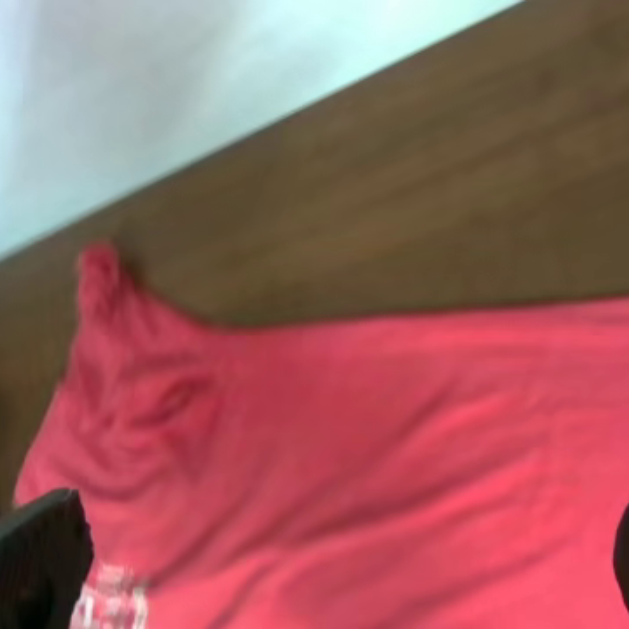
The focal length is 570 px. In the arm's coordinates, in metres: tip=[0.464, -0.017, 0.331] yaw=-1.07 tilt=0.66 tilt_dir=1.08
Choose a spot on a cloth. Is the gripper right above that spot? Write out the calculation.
Cloth: pixel (376, 472)
Going straight down, the gripper lands at: (538, 409)
Offset right in the image ≈ -0.126 m
Offset up in the image ≈ -0.054 m
Image right, in the arm's axes = (cos(yaw), sin(yaw)) = (cos(-1.07), sin(-1.07)) = (0.480, -0.877)
Image up, in the arm's axes = (-sin(yaw), cos(yaw)) = (0.877, 0.480)
Move = offset right * image right + offset up * image up = -0.126 * (0.480, -0.877) + (-0.054) * (0.877, 0.480) = (-0.108, 0.085) m
Target = tip + move = (0.464, -0.017) + (-0.108, 0.085) = (0.356, 0.068) m
Distance to move = sqrt((-0.108)^2 + 0.085^2) = 0.137 m
Lined up (within 0.02 m)? 0.137 >= 0.02, so no
